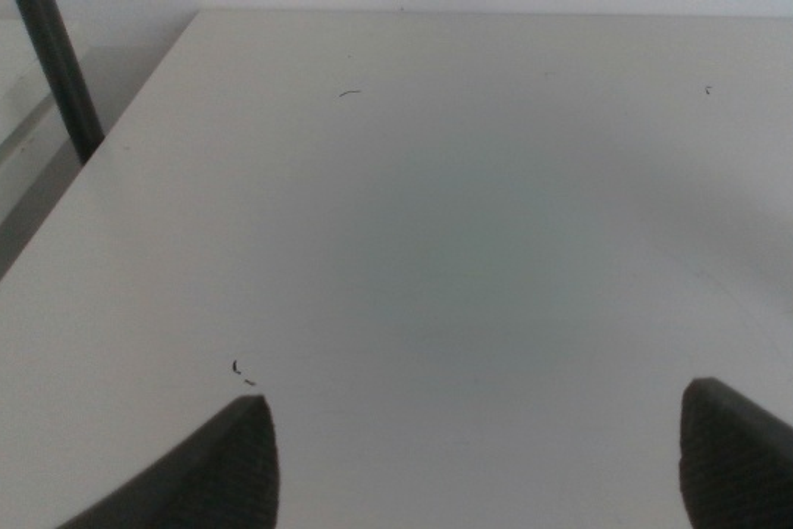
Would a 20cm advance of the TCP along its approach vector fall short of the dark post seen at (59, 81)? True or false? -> True
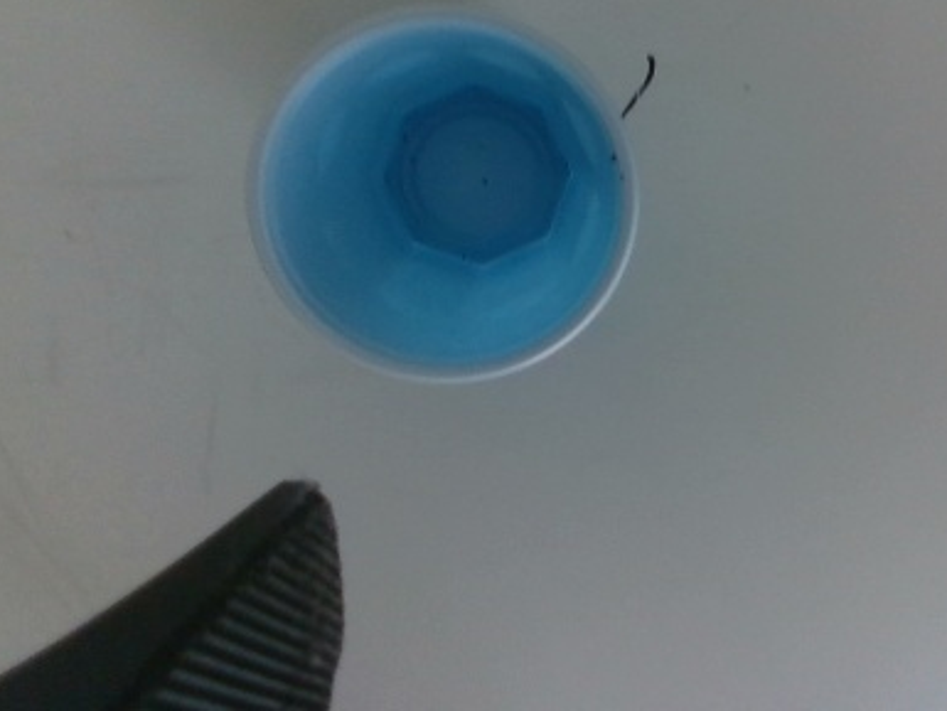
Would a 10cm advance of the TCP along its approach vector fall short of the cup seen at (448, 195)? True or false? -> True
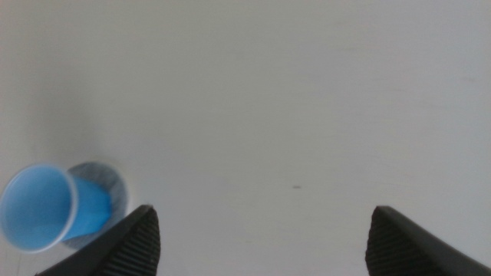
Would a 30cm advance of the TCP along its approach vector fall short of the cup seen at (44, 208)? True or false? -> False
